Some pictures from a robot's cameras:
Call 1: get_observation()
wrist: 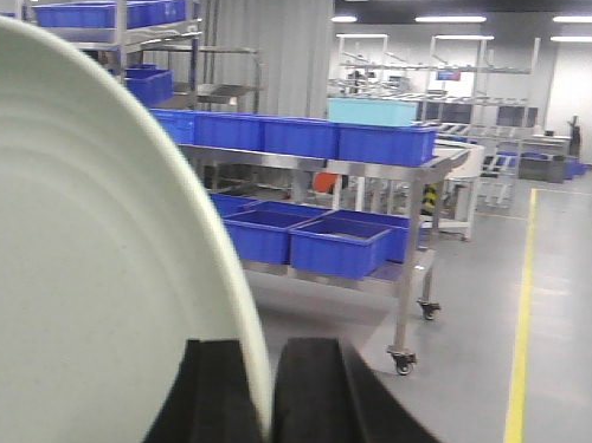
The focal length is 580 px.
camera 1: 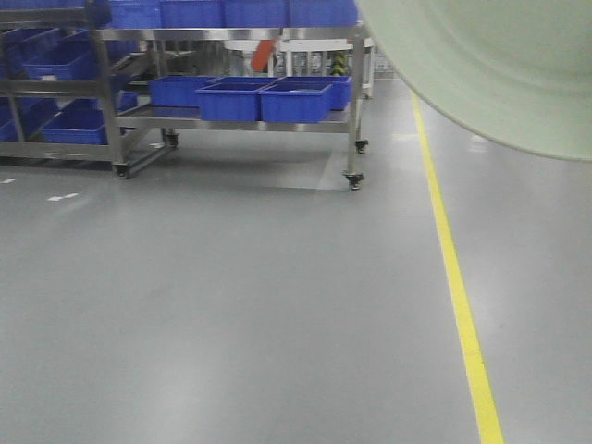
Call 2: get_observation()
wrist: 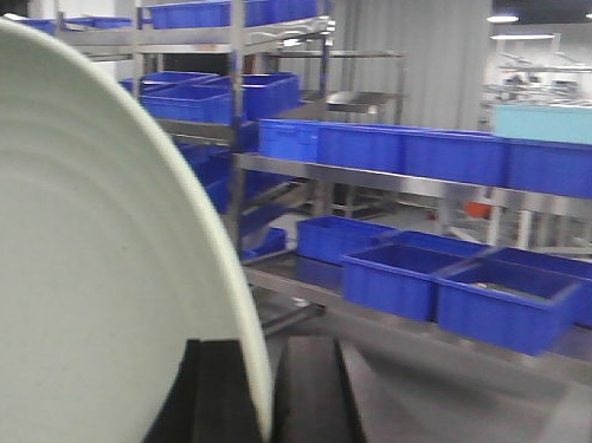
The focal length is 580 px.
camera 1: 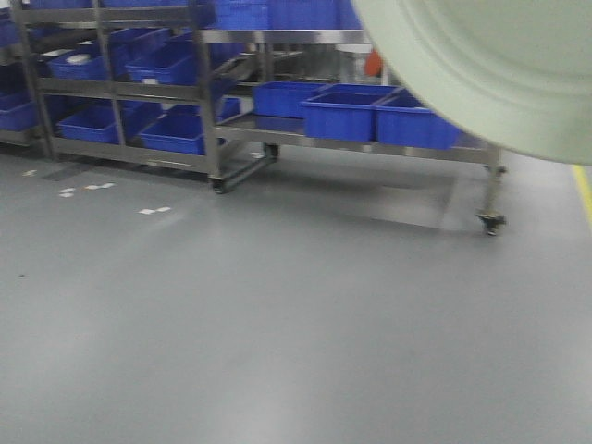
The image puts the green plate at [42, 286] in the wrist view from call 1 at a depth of 16 cm.
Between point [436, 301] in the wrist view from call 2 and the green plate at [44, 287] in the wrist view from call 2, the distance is 204 cm.
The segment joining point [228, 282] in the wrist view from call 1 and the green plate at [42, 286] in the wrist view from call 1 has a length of 7 cm.
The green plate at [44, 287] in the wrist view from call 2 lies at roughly 16 cm from the camera.
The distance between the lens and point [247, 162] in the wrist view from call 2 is 241 cm.
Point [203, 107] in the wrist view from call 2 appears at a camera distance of 262 cm.
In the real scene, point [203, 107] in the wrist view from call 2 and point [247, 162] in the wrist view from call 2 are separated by 40 cm, point to point.
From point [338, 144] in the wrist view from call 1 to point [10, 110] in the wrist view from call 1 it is 206 cm.
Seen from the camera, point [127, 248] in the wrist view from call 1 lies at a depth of 15 cm.
